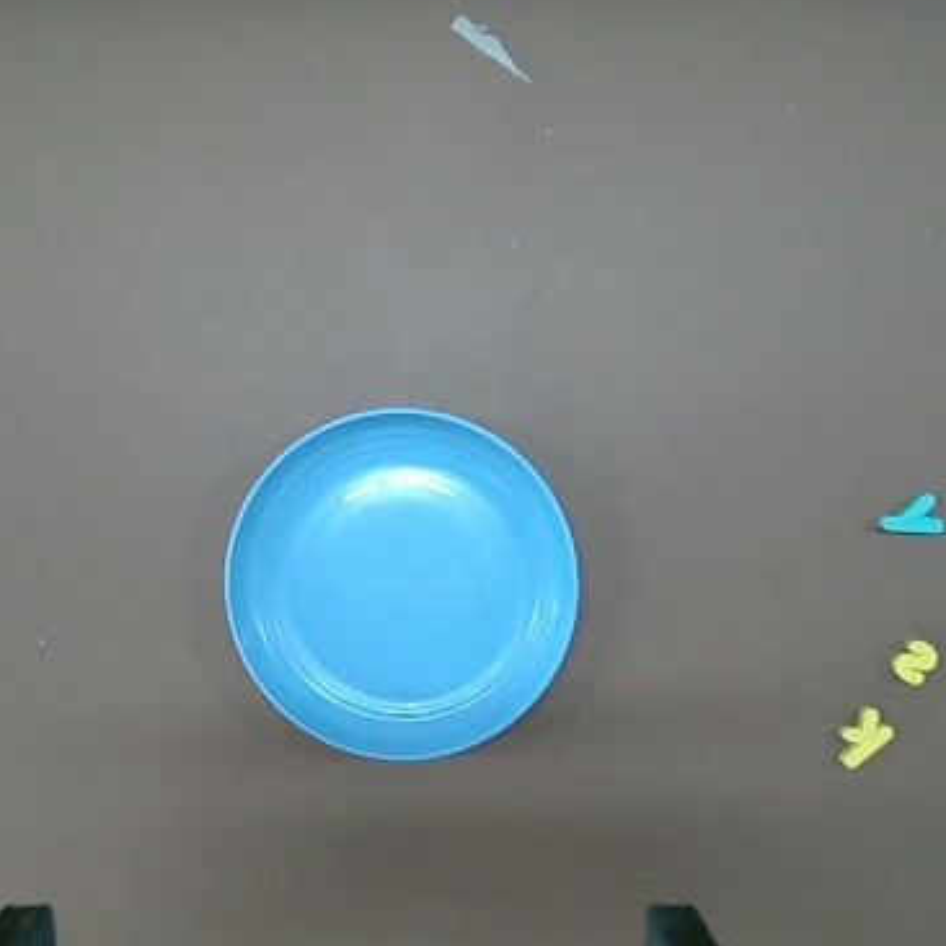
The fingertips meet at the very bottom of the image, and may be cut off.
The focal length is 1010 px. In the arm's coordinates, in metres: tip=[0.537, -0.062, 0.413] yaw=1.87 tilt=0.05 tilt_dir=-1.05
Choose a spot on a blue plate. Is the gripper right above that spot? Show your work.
Blue plate: pixel (399, 564)
Spot straight below the gripper: (437, 585)
Gap right in the image ≈ -0.021 m
Gap up in the image ≈ 0.013 m
Image right, in the arm's axes = (cos(yaw), sin(yaw)) = (cos(1.87), sin(1.87)) = (-0.295, 0.956)
Image up, in the arm's axes = (-sin(yaw), cos(yaw)) = (-0.956, -0.295)
Move = gap right × image right + gap up × image up = -0.021 × (-0.295, 0.956) + 0.013 × (-0.956, -0.295) = (-0.006, -0.024) m
Goal = tip + move = (0.537, -0.062) + (-0.006, -0.024) = (0.531, -0.086) m
Distance to move = √((-0.006)² + (-0.024)²) = 0.025 m
Lined up (within 0.02 m)? 0.025 ≥ 0.02, so no
